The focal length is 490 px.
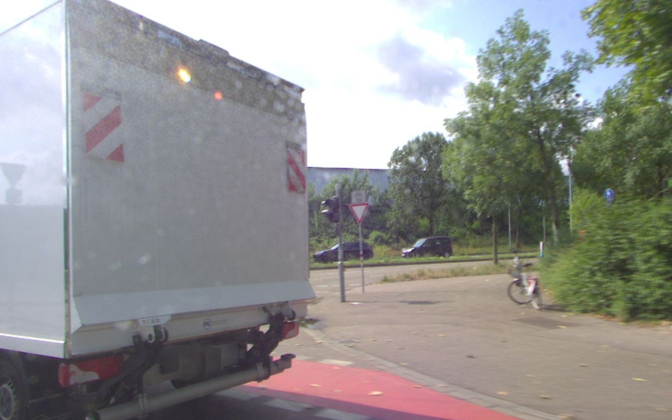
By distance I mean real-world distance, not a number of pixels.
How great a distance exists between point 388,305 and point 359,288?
624cm

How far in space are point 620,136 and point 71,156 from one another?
2243cm

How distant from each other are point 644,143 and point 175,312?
2268 cm

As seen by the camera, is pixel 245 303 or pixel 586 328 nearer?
pixel 245 303

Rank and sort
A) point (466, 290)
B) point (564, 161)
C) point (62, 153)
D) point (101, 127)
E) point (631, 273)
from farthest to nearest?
point (564, 161)
point (466, 290)
point (631, 273)
point (101, 127)
point (62, 153)

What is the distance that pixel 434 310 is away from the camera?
10993 millimetres

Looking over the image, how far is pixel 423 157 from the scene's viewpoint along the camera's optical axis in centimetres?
4889

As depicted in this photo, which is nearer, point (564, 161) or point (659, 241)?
point (659, 241)

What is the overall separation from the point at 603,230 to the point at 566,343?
3294 mm

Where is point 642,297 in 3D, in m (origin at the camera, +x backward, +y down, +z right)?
(-7.64, 1.37, 5.05)

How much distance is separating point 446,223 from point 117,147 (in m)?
60.7

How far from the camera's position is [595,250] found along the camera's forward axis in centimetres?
910

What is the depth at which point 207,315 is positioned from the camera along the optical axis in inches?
174

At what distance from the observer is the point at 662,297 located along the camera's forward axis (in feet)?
24.3

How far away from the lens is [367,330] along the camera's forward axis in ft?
29.4

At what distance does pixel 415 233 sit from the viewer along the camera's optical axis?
5779 centimetres

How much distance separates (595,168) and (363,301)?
629 inches

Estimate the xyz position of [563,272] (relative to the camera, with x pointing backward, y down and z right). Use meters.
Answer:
(-9.61, 1.21, 4.66)

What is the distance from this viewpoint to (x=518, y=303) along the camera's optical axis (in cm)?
1105

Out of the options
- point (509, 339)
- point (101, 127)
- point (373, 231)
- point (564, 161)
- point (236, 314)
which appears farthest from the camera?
point (373, 231)

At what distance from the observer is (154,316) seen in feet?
13.2

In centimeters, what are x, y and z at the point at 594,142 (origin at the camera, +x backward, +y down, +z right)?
(-2136, -289, 1156)

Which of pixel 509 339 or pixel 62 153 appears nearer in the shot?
pixel 62 153
